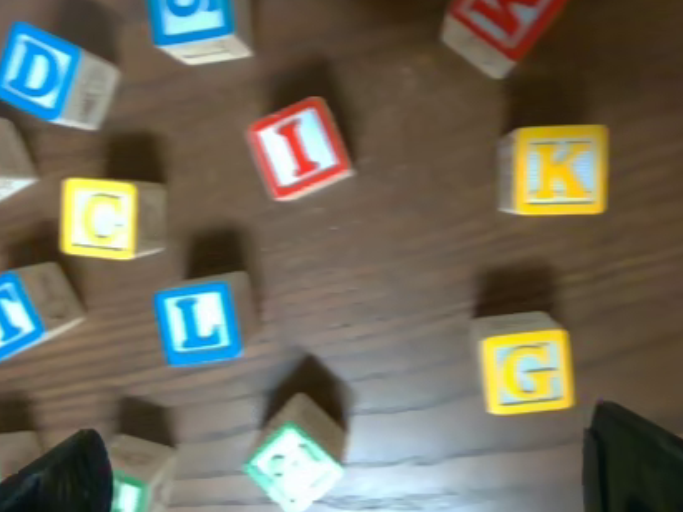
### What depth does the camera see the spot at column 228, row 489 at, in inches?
About 9.7 in

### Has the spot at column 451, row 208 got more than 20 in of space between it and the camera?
No

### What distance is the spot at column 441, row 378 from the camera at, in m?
About 0.231 m

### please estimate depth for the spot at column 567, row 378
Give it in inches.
About 7.7 in

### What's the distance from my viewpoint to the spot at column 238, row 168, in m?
About 0.231 m

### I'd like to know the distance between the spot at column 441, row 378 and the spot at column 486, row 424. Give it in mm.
About 28 mm

